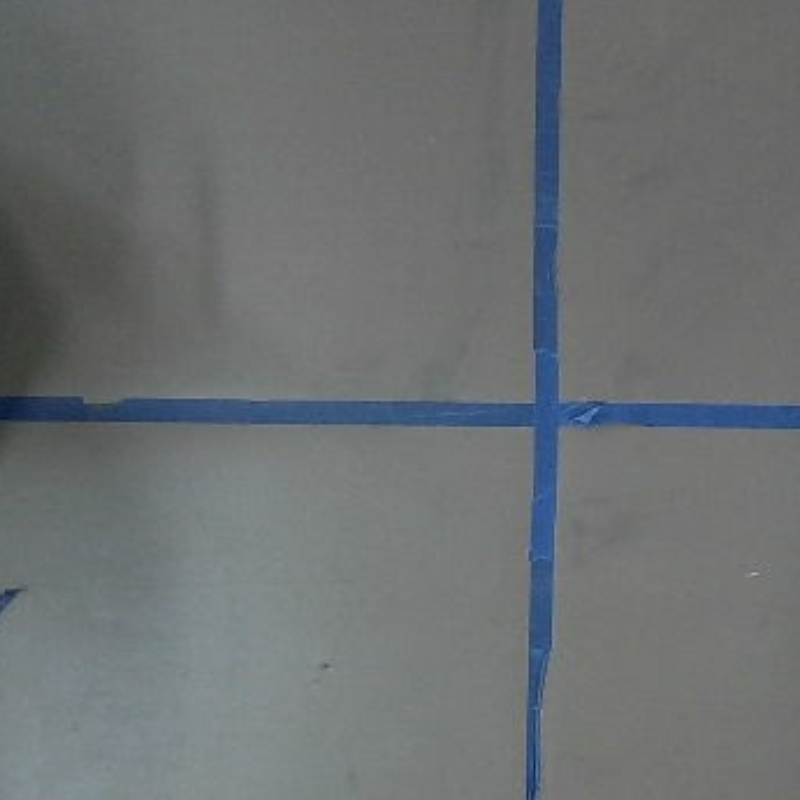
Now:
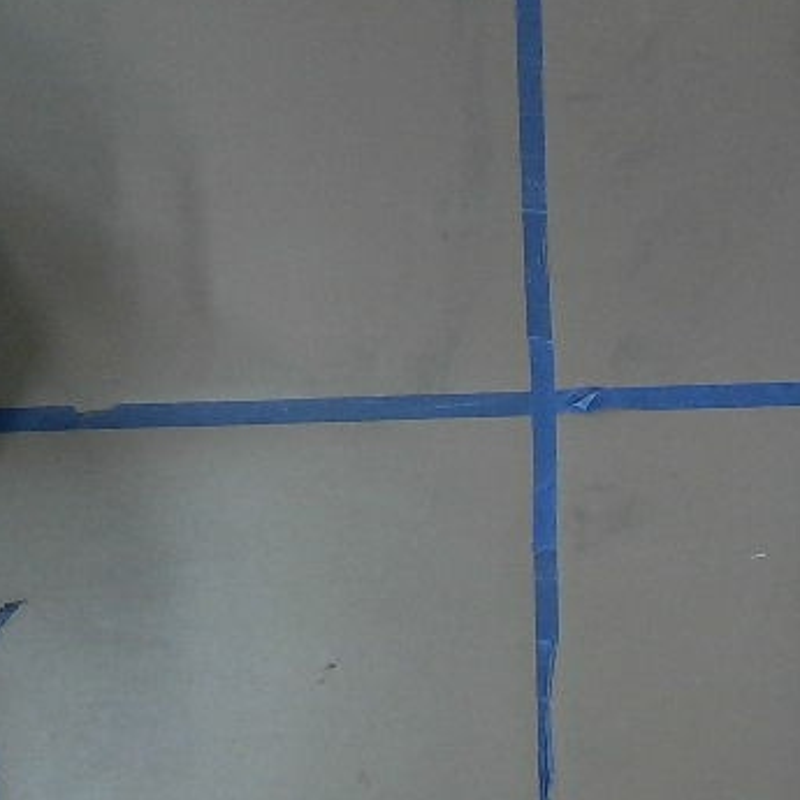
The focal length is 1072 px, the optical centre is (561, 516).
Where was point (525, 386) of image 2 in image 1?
[529, 397]
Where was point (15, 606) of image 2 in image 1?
[14, 593]
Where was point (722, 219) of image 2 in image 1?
[730, 242]
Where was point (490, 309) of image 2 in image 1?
[498, 320]
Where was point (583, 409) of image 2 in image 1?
[585, 422]
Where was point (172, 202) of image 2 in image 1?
[190, 202]
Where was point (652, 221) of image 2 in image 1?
[662, 241]
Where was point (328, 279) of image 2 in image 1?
[340, 284]
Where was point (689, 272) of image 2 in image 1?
[696, 292]
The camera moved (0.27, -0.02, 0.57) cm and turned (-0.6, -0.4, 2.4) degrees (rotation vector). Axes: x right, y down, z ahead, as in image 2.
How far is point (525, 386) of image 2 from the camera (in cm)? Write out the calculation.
In image 1: (529, 397)
Lens distortion: small
Without the rotation = (529, 397) rotated by (0.6, 0.4, -2.4) degrees = (531, 387)
Parallax in x = 531 − 525 = 6 px, too small to triangulate
Depth by eye ≈ 44.1 cm
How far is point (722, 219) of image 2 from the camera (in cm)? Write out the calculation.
In image 1: (730, 242)
Lens distortion: small
Without the rotation = (730, 242) rotated by (0.6, 0.4, -2.4) degrees = (726, 223)
Parallax in x = 726 − 722 = 4 px, too small to triangulate
Depth by eye ≈ 43.3 cm
